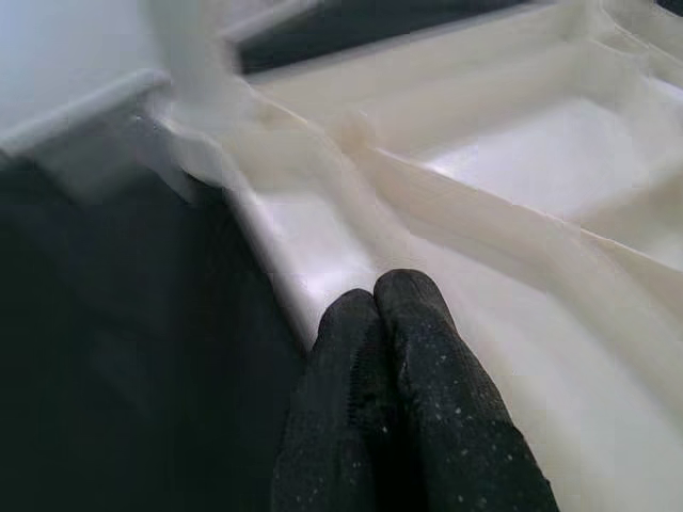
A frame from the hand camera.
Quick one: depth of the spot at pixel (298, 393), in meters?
The spot at pixel (298, 393) sits about 0.062 meters away.
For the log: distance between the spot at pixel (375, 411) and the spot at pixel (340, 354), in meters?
0.010 meters or so.
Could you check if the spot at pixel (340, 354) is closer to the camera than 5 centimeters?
no
